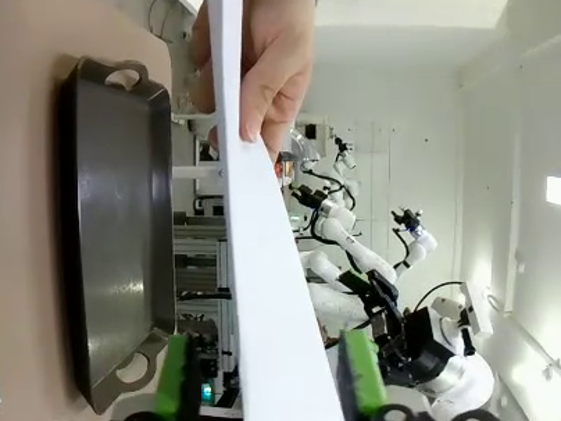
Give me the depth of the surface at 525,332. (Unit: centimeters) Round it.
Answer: 330 cm
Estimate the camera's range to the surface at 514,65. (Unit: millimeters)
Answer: 3702 mm
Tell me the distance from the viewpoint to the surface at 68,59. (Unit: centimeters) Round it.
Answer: 49 cm
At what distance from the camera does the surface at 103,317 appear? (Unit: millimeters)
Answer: 579 mm
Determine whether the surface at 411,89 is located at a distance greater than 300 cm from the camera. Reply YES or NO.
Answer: YES
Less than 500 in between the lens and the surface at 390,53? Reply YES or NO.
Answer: YES
